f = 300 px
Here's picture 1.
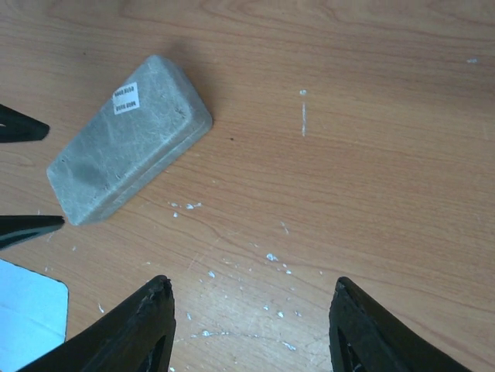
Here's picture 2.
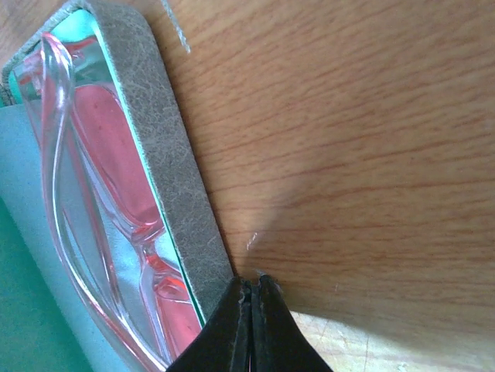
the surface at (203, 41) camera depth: 7.5 cm
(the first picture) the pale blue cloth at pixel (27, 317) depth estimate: 35.2 cm
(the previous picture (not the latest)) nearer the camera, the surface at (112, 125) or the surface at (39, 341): The surface at (112, 125)
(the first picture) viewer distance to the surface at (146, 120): 23.1 cm
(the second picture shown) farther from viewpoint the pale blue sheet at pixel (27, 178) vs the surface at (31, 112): The pale blue sheet at pixel (27, 178)
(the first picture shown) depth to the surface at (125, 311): 6.8 cm
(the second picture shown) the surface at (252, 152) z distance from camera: 7.9 cm
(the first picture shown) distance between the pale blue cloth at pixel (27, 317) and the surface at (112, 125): 27.4 cm
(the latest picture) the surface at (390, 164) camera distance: 6.1 cm
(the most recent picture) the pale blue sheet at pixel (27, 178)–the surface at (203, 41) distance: 14.1 cm
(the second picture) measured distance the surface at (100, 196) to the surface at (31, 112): 5.1 cm
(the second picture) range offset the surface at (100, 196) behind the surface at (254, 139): 4.1 cm
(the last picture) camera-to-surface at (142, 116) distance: 7.5 cm
